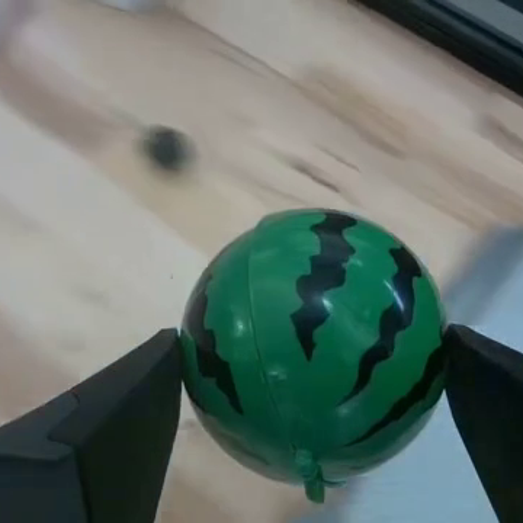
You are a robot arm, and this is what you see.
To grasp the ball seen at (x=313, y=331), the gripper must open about 5.7 cm.
